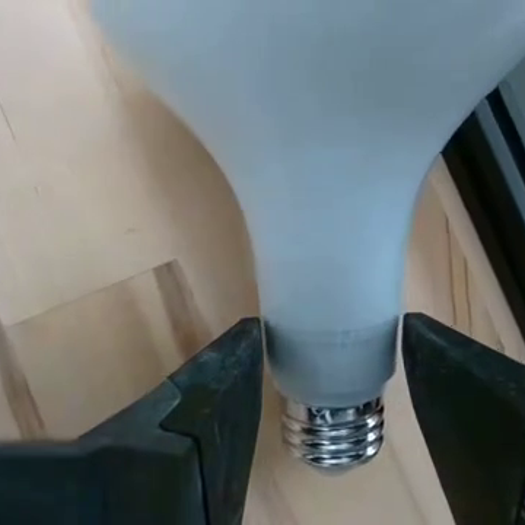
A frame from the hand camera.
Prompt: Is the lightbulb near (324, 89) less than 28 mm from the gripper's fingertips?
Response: Nope.

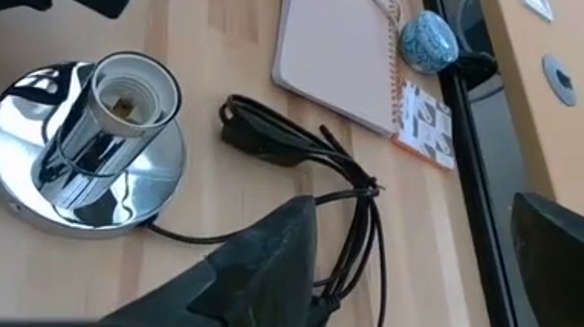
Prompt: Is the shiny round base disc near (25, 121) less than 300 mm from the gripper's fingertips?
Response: Yep.

